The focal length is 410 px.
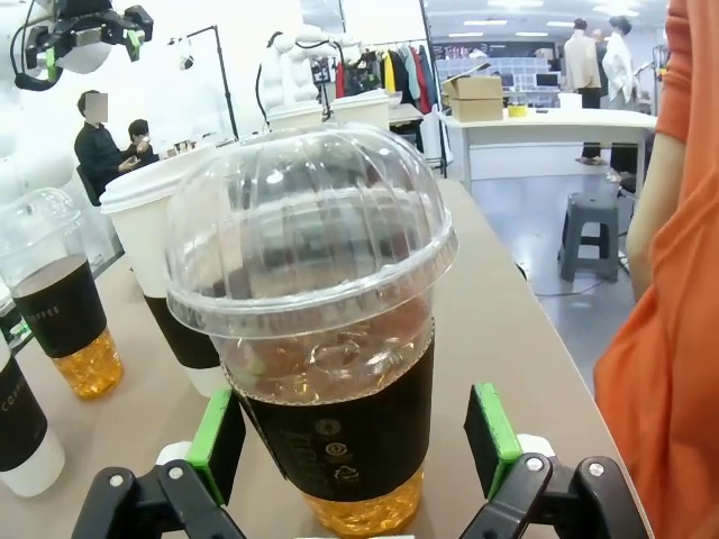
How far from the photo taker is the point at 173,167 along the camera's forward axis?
208 mm

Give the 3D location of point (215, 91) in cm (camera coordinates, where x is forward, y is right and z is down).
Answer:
(228.1, -92.0, -118.7)

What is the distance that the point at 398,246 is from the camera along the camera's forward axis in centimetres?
9.7

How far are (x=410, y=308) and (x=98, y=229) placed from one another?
11.723 feet

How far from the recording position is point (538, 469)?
87 mm

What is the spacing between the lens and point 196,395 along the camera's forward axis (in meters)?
0.287

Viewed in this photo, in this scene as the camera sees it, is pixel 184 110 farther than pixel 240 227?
Yes

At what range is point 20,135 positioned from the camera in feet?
1.862

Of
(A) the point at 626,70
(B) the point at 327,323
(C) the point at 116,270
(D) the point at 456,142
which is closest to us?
(B) the point at 327,323

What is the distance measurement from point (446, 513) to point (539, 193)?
3.658 meters

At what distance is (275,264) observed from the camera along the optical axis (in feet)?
0.310

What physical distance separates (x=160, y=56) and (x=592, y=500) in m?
2.872

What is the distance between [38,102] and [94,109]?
0.492 m

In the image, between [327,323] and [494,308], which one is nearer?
[327,323]

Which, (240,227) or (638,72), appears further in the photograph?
(638,72)

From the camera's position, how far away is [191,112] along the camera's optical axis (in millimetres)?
2131

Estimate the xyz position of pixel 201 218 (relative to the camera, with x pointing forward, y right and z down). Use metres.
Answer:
(0.101, -0.042, -0.016)

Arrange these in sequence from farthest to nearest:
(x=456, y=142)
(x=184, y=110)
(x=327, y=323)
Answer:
(x=184, y=110)
(x=456, y=142)
(x=327, y=323)

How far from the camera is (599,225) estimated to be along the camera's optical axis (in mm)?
2004

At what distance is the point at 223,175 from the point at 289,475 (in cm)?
11.3

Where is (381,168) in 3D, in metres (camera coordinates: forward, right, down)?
(0.101, 0.005, -0.028)

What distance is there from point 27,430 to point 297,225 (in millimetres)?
255

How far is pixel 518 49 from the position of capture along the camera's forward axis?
14.204 ft
